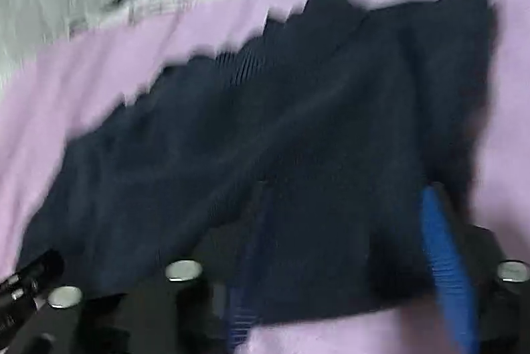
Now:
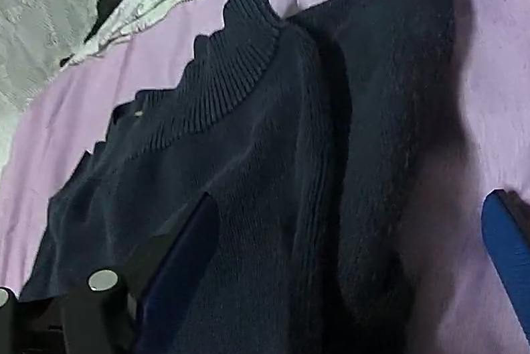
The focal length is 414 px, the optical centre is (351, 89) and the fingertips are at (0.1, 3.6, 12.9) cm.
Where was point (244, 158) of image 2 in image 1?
[314, 109]
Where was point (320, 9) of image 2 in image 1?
[387, 11]
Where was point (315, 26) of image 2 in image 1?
[384, 22]
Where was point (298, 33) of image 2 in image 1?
[374, 24]
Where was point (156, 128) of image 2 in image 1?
[215, 83]
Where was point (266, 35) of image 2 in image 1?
[341, 23]
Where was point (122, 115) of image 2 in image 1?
[172, 72]
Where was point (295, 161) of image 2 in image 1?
[364, 114]
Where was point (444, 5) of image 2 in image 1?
[484, 24]
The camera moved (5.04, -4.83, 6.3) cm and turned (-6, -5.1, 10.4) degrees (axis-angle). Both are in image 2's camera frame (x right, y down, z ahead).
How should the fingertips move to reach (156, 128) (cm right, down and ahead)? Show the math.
Match in image 1: (215, 83)
Lens distortion: too large to triangulate
Depth ≈ 20.7 cm
Right of the camera ≈ -10.7 cm
Down from the camera ≈ 2.1 cm
Offset = (right, down, depth) - fingertips = (-10.7, 2.1, 20.7) - (0.1, 3.6, 12.9) = (-10.8, -1.5, 7.8) cm
Between the fingers? no
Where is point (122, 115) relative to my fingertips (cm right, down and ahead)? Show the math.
Match in image 1: (172, 72)
Lens distortion: too large to triangulate
Depth ≈ 29.0 cm
Right of the camera ≈ -18.1 cm
Down from the camera ≈ 2.1 cm
Offset = (right, down, depth) - fingertips = (-18.1, 2.1, 29.0) - (0.1, 3.6, 12.9) = (-18.2, -1.5, 16.1) cm
Between the fingers? no
